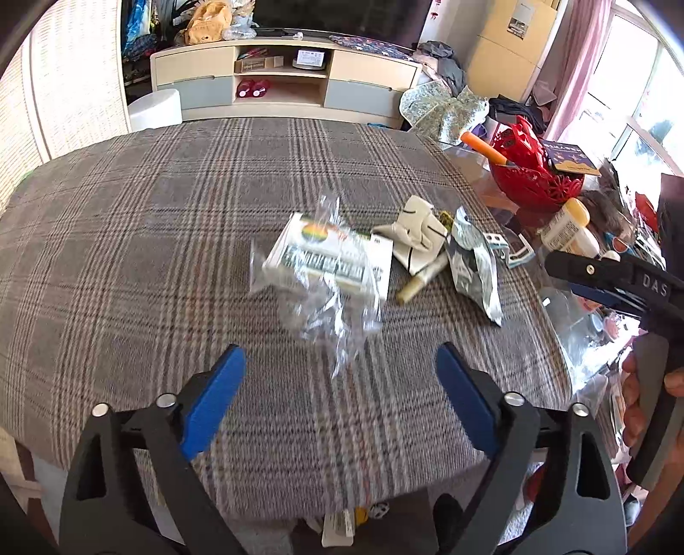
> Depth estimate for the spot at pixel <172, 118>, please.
91.4 centimeters
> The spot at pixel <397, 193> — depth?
32.8 centimeters
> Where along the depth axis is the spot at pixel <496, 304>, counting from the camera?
22.5 centimeters
